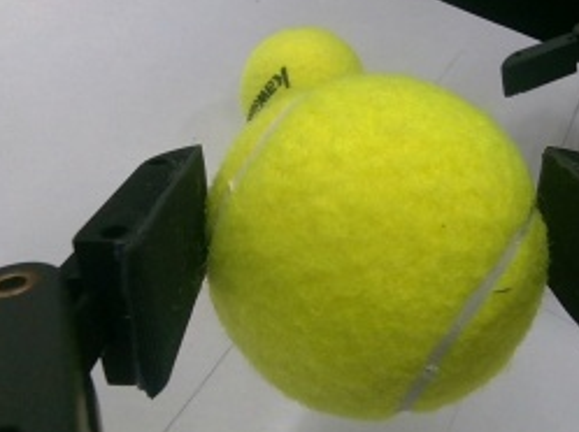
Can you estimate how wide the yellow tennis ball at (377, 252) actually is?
The real-world width of the yellow tennis ball at (377, 252) is close to 7 centimetres.
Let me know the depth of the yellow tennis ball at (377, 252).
The estimated depth of the yellow tennis ball at (377, 252) from the camera is 9 centimetres.
